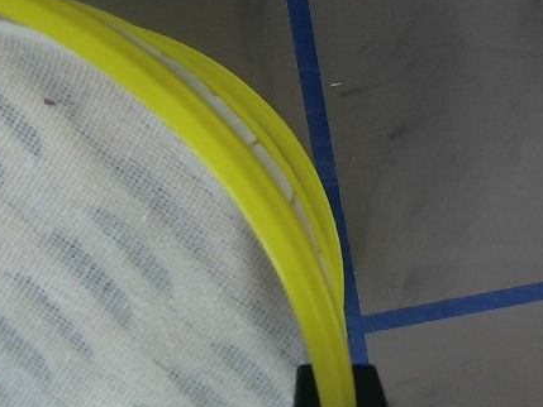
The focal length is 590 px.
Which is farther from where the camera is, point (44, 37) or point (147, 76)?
point (44, 37)

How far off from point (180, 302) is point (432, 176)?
0.171m

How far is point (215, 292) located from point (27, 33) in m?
0.082

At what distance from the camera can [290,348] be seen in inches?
6.44

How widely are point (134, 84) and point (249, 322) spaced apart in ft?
0.244

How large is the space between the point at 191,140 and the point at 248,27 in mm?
170

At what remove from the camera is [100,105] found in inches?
5.92

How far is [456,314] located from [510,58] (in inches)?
5.25

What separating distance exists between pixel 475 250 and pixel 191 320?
18.5 centimetres

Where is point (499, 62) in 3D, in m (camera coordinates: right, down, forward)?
(0.112, -0.069, 0.281)

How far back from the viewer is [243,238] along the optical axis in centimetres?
15.5

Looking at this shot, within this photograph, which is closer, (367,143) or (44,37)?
(44,37)

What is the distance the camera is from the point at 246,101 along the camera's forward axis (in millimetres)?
187

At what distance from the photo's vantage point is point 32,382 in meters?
0.173

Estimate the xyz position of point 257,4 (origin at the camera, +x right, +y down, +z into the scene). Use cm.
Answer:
(-0.7, -9.5, 27.5)

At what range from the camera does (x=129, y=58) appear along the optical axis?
4.83 inches

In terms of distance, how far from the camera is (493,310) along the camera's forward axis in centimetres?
30.5

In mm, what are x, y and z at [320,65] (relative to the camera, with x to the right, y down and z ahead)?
(24, -67, 281)

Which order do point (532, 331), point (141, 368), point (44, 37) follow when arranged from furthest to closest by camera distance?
point (532, 331)
point (141, 368)
point (44, 37)

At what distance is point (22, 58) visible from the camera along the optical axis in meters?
0.149

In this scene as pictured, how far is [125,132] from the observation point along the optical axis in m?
0.151

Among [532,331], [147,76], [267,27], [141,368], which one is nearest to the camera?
[147,76]

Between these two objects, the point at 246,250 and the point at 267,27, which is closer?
the point at 246,250
